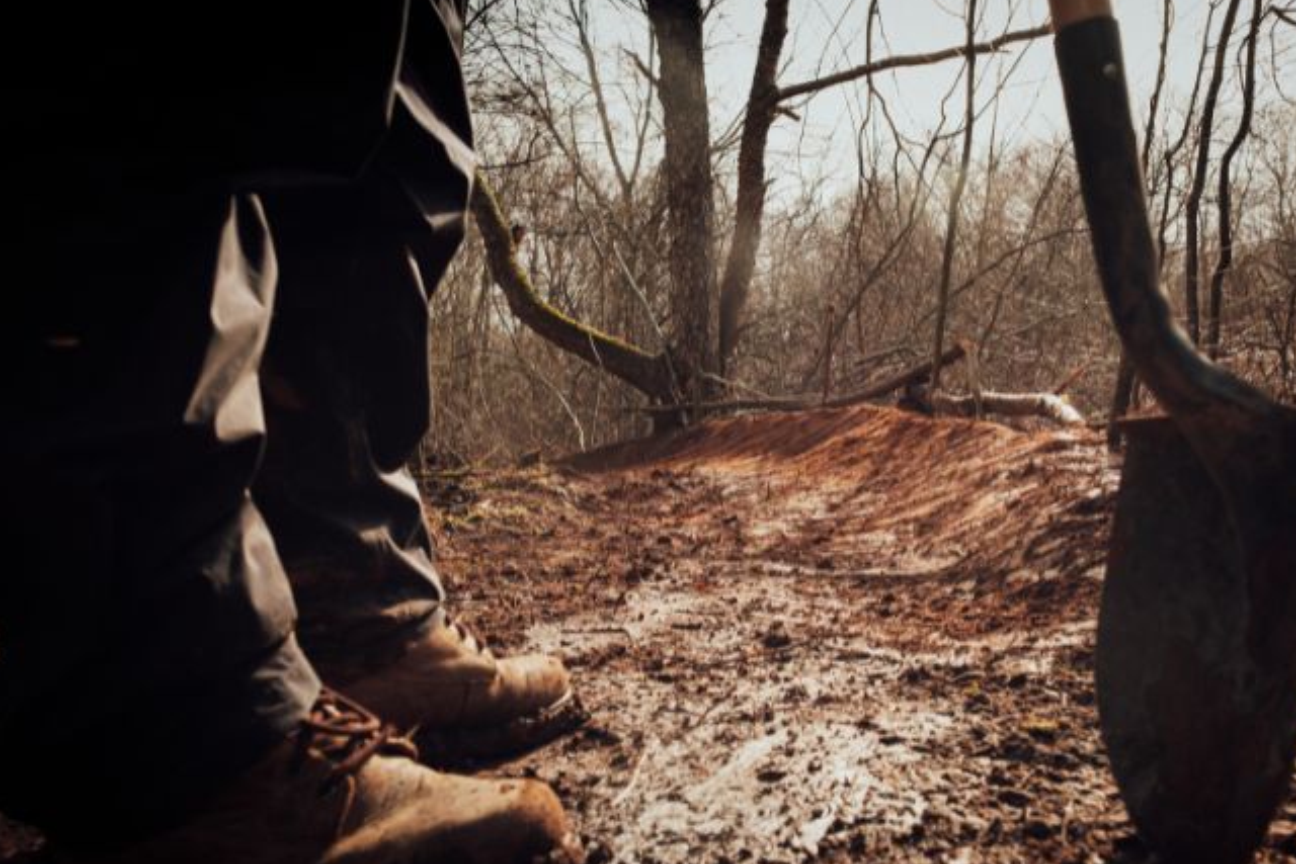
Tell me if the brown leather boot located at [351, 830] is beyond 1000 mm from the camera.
no
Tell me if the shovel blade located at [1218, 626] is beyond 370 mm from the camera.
yes
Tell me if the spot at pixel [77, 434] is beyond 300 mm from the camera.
yes
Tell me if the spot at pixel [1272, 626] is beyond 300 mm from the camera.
yes
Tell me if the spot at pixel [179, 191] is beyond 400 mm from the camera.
yes
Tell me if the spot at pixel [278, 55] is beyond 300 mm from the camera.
yes
